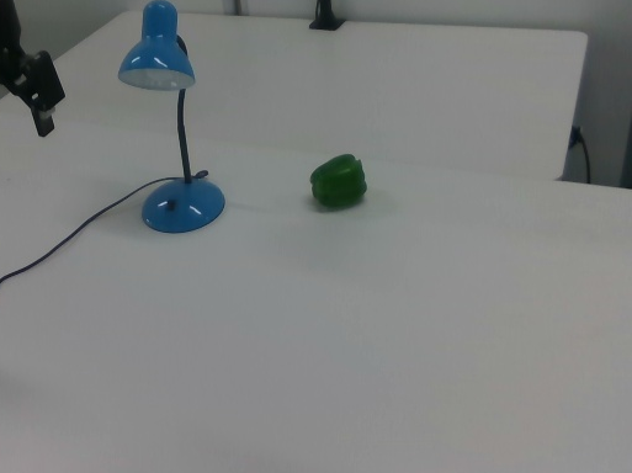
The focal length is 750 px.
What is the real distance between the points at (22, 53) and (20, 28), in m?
0.026
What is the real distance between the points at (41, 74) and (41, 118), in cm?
6.4
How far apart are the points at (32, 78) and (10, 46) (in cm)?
4.0
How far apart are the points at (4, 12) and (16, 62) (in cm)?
5.4
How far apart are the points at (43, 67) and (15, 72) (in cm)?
3.5
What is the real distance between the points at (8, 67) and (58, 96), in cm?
6.1
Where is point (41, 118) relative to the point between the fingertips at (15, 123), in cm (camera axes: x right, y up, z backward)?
4.1, 0.3, 4.0
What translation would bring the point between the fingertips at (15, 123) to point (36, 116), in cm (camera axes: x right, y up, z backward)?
3.7, 0.5, 4.6
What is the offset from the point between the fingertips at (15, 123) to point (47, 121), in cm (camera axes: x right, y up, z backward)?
4.7, 0.0, 3.8
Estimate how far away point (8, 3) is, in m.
0.768
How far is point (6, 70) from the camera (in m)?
0.804
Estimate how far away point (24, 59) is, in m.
0.790
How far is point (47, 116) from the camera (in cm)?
83.5
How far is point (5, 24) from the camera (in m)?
0.771
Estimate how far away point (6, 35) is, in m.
0.776
